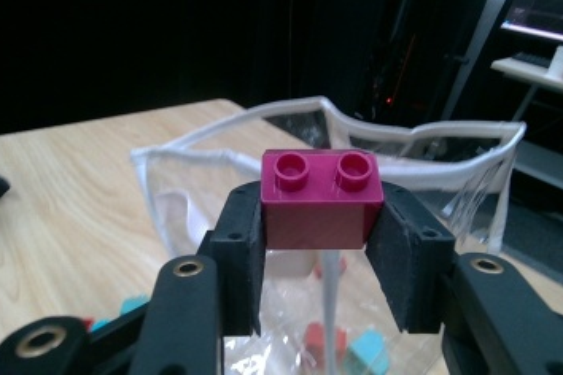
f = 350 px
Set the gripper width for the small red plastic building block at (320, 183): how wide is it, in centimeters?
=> Roughly 3.1 centimeters
